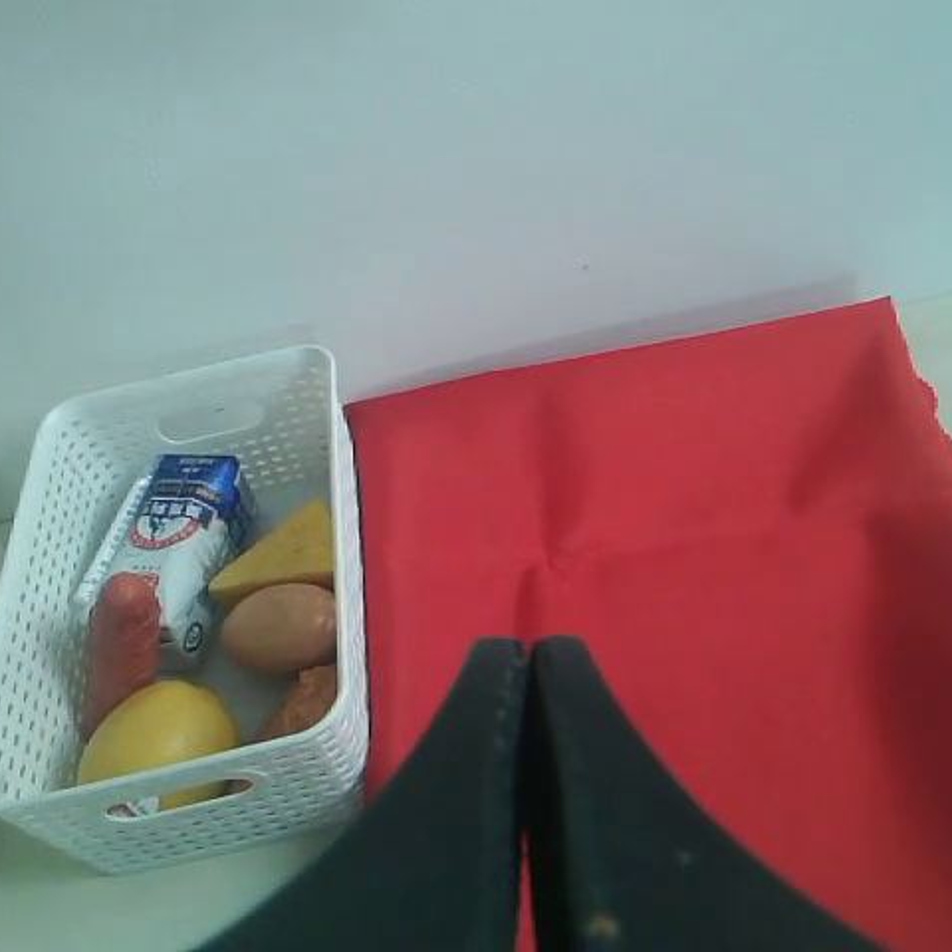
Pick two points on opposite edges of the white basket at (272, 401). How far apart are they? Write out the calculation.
Physical size ≈ 22.1 cm
Opposite edges: (142, 384), (162, 863)
Size in the image = √((162 - 142)² + (863 - 384)²) = 479 px
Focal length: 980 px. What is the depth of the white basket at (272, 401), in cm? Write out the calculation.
Distance = focal length · physical size / size in the image = 980 · 22.1 / 479 = 45.2 cm
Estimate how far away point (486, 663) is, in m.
0.11
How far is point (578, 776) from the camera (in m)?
0.08
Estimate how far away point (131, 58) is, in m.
0.39
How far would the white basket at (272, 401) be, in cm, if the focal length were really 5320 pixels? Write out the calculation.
Distance = focal length · physical size / size in the image = 5320 · 22.1 / 479 = 245.5 cm
